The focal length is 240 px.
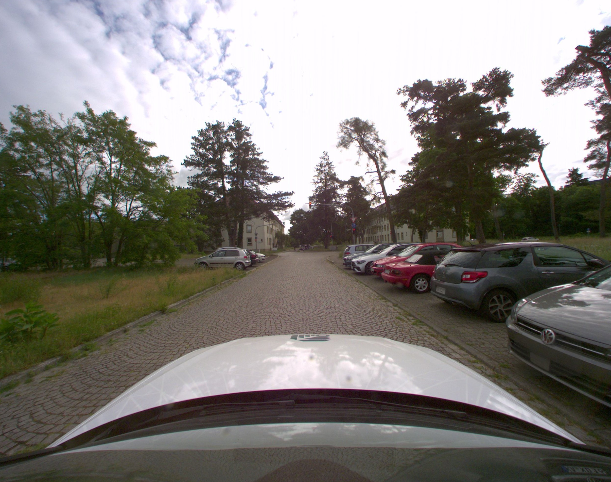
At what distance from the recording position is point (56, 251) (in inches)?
512

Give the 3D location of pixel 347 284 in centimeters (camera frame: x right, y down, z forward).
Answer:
(161, 164, 899)

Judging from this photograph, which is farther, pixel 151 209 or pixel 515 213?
pixel 515 213

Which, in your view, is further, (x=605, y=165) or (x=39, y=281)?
(x=605, y=165)

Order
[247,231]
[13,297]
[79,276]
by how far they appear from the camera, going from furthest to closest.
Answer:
1. [247,231]
2. [79,276]
3. [13,297]

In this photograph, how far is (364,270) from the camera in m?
11.7

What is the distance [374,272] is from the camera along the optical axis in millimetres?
10115

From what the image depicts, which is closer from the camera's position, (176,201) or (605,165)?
(176,201)

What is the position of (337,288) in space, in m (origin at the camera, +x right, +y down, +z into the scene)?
(1.14, 1.65, 8.35)

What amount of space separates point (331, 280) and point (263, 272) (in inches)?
216

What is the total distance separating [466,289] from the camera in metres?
4.59

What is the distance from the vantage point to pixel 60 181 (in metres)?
15.4

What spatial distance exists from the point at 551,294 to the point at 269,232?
73.1m

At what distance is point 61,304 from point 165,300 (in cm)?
369

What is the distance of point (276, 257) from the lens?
33816 mm

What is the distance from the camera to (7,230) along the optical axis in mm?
11691

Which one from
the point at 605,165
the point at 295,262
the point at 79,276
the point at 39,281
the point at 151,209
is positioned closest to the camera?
the point at 39,281

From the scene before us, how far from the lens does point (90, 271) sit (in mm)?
13110

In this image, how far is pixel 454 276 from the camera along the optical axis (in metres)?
4.90

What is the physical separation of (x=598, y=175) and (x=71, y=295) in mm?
67880

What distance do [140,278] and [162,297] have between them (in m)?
6.14

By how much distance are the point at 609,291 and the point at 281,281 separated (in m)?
8.66

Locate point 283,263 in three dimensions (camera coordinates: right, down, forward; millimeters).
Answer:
(-1875, 1977, 21110)
